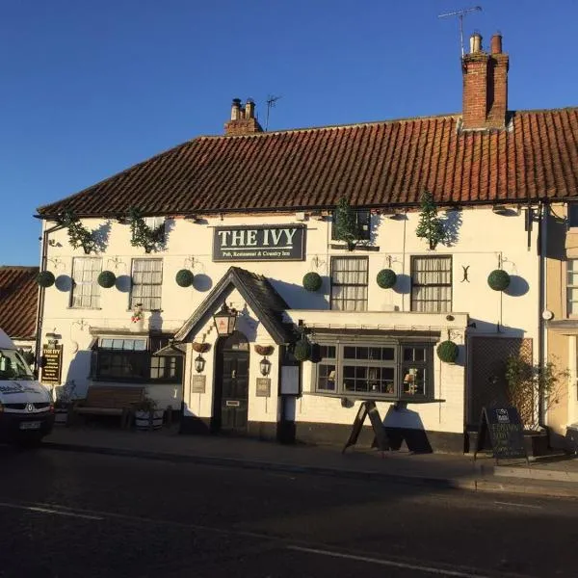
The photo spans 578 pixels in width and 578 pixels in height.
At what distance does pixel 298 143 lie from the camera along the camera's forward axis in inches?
806

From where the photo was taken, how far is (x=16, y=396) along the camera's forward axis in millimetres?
12695

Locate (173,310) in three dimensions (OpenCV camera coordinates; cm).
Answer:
(-324, 61, 1725)

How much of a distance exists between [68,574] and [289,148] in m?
16.4

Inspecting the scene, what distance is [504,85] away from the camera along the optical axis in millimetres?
18266

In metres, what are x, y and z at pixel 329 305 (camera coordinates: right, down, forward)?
(1.08, 0.45, 16.22)

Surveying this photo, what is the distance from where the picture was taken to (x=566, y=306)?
1469 centimetres

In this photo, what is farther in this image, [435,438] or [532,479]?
[435,438]

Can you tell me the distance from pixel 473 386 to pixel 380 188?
576 cm

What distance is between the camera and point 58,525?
7121 mm

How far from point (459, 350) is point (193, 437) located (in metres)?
6.63

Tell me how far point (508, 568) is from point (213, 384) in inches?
395

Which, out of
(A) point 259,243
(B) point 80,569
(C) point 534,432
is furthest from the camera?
(A) point 259,243

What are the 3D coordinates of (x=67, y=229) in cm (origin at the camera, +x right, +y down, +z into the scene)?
(-663, -178, 1838)

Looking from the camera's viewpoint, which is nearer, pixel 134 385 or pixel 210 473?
pixel 210 473

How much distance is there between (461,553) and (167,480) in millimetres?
5380

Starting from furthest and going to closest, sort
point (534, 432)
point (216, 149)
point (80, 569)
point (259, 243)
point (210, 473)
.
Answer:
point (216, 149) → point (259, 243) → point (534, 432) → point (210, 473) → point (80, 569)

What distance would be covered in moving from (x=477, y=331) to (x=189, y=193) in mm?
9171

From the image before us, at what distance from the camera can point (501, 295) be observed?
15.0 meters

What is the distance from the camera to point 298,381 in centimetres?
1497

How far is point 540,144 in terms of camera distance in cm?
1708

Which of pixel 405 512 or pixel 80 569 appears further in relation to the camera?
pixel 405 512

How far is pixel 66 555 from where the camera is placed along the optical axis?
611 centimetres
